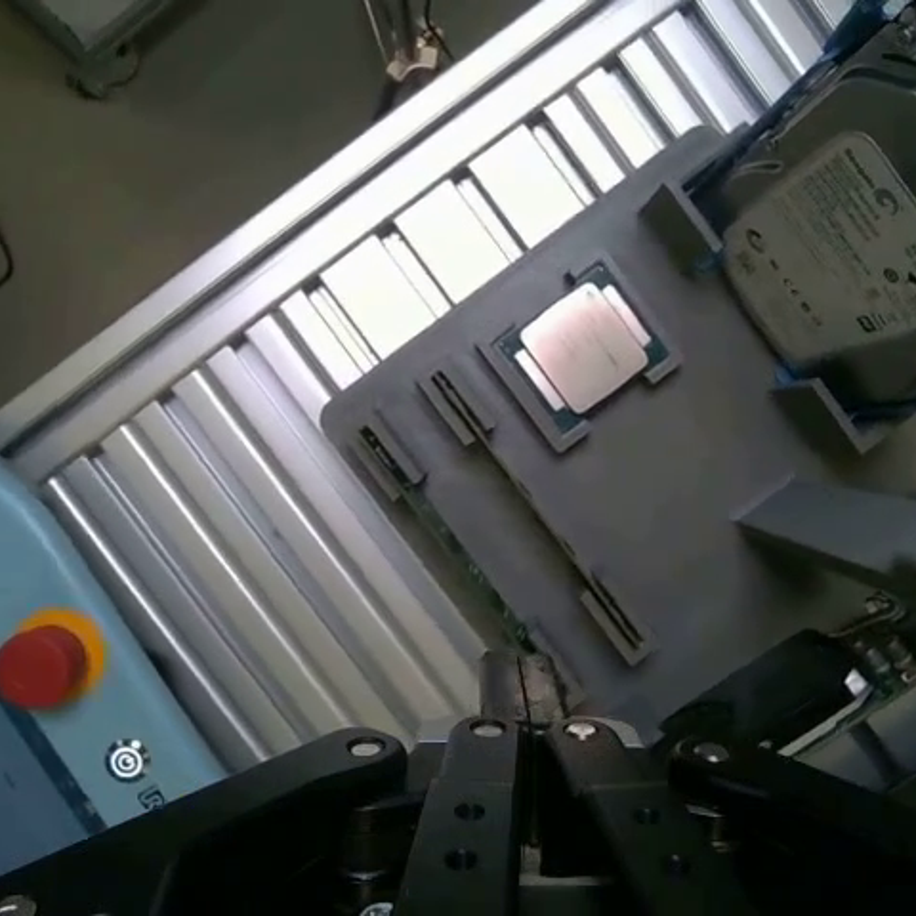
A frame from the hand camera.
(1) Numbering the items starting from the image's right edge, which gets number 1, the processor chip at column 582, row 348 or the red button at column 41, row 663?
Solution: the processor chip
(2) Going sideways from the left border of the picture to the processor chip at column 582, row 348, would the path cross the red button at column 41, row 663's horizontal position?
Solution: yes
